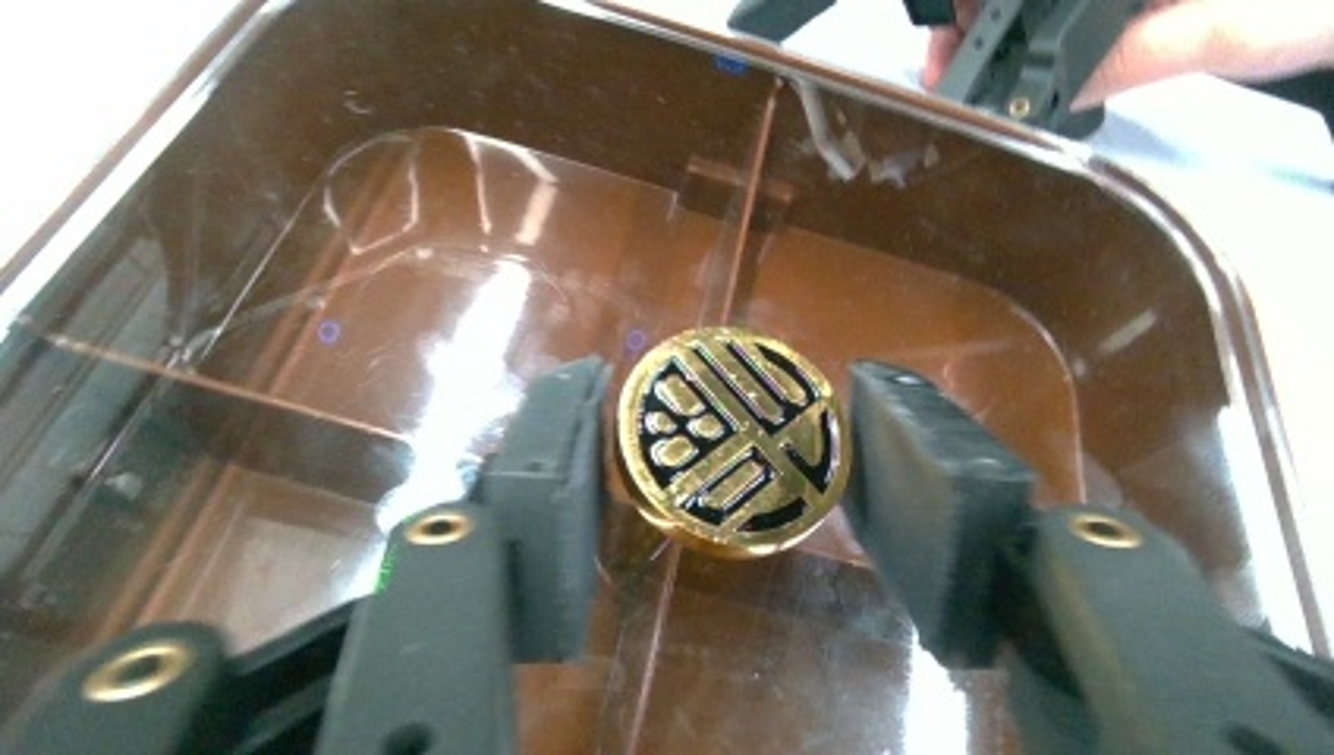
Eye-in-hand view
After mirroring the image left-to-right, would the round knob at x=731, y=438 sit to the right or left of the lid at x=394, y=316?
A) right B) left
B
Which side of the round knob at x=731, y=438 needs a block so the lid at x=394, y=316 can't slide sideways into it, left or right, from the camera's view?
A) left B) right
A
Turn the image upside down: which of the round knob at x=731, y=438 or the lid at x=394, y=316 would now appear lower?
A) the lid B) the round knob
A
